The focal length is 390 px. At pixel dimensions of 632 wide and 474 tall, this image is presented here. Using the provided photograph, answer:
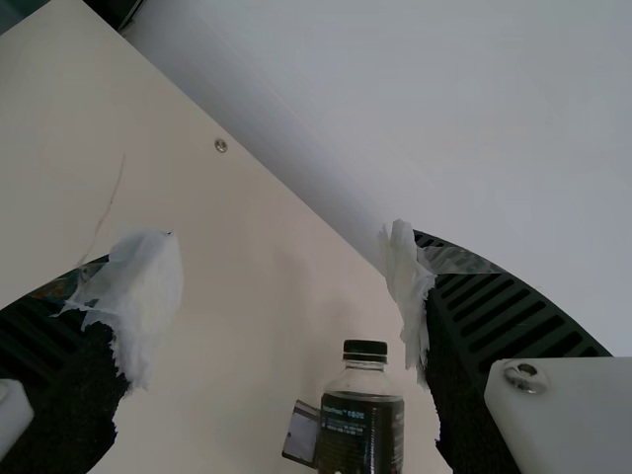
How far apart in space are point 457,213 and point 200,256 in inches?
11.98

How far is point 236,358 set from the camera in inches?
13.13

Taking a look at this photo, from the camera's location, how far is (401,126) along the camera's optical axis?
0.393m

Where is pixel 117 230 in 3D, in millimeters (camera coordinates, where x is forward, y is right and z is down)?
(281, -146, 0)

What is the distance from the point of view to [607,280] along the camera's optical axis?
0.480 m

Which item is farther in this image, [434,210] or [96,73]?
[434,210]

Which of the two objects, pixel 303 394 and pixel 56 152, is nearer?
pixel 56 152

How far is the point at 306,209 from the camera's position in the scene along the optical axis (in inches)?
16.91

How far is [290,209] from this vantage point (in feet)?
1.350

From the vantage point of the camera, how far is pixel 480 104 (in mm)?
351

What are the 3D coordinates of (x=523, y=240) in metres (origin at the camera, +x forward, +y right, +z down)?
(0.468, 0.254, 0.012)

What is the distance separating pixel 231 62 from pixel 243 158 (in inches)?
3.91

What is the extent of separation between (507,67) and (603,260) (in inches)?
11.24

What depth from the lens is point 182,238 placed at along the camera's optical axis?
0.317 m

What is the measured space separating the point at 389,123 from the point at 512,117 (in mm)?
113

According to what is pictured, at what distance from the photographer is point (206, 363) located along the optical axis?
31.3 cm

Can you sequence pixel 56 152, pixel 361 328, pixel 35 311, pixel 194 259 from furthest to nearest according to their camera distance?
pixel 361 328
pixel 194 259
pixel 56 152
pixel 35 311

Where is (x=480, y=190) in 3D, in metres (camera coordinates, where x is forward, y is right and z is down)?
(0.427, 0.183, -0.046)

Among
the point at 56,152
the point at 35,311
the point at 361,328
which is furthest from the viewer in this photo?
the point at 361,328

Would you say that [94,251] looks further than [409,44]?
No

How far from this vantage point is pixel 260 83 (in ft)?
1.301

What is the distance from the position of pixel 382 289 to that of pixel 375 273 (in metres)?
0.025
